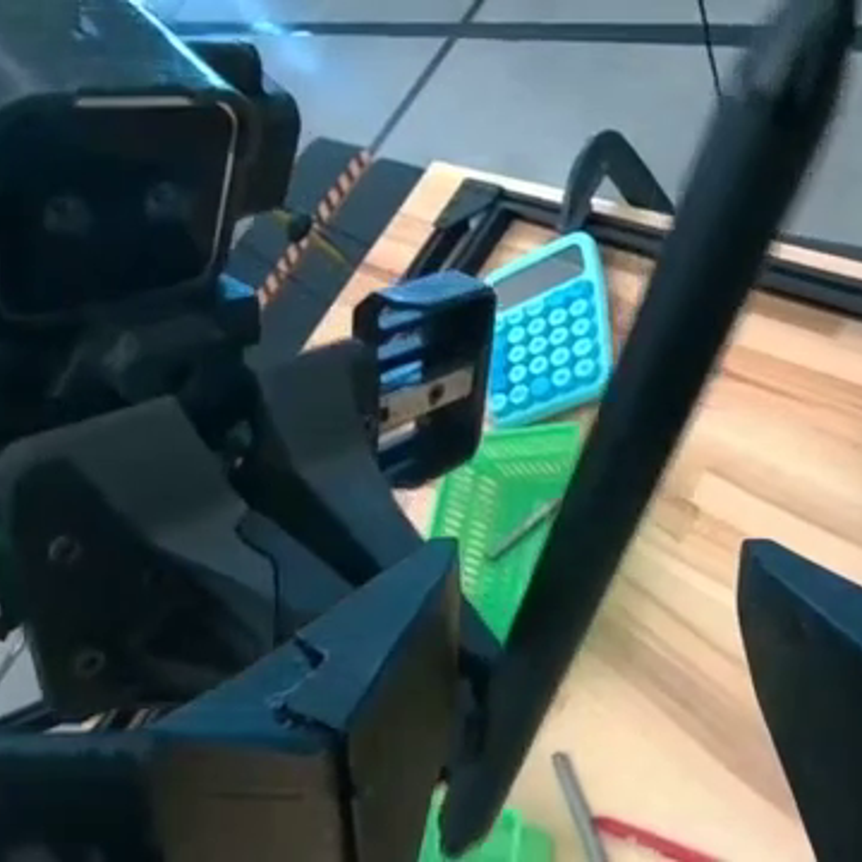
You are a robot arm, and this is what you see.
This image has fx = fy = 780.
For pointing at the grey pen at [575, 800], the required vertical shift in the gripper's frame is down.
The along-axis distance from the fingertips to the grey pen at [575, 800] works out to 262mm.
